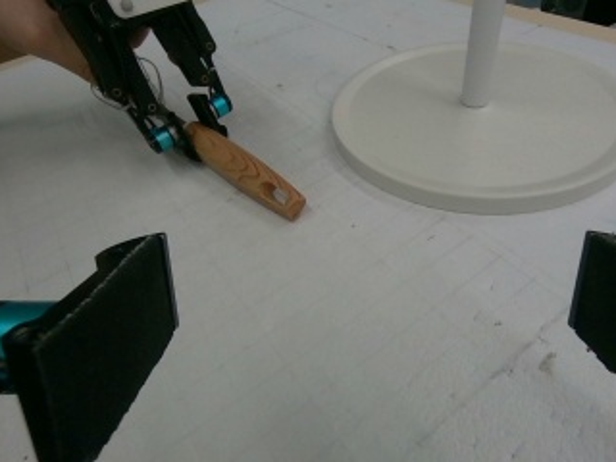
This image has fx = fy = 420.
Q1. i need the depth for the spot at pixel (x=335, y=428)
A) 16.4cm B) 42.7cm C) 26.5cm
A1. A

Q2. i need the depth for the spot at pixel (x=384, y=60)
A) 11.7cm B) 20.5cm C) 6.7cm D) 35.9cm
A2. D

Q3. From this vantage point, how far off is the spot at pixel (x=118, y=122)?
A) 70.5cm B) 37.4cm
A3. B

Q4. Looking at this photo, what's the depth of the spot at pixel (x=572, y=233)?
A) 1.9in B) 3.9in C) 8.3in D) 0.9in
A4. C

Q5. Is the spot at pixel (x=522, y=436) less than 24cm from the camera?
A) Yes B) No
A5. A

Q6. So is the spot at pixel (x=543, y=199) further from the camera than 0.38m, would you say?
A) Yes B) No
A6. B

